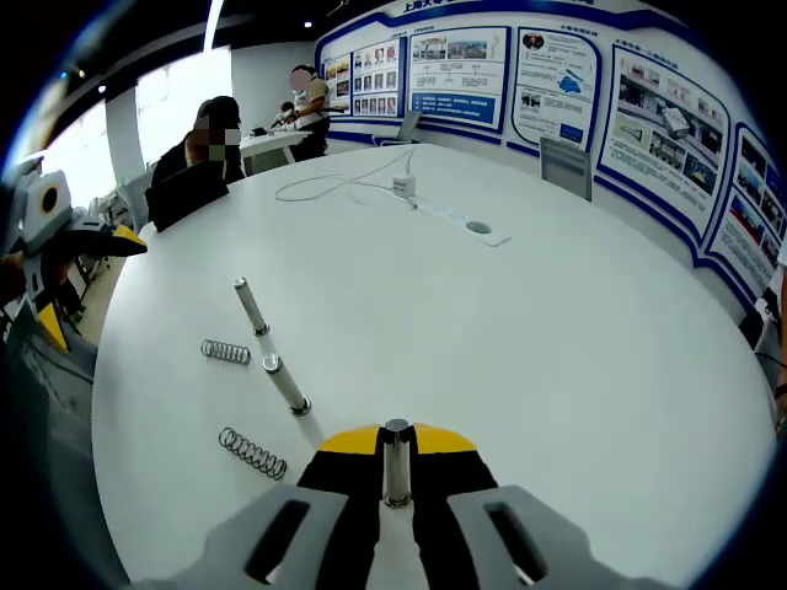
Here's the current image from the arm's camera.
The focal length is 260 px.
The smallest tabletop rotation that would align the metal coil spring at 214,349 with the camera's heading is 85°.
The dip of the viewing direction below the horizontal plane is 41°.
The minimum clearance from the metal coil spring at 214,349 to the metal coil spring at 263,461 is 0.061 m.
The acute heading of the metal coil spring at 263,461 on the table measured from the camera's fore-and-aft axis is 73°.
